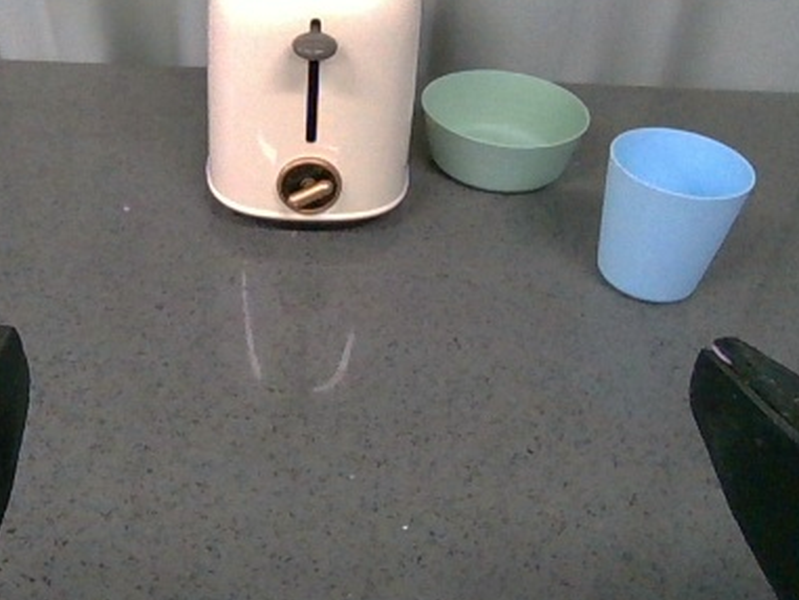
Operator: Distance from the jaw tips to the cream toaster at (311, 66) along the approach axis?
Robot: 0.366m
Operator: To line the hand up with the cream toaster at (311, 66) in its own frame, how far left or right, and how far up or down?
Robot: 0.010m right; 0.109m down
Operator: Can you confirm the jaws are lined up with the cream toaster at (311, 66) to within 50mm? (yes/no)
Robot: No
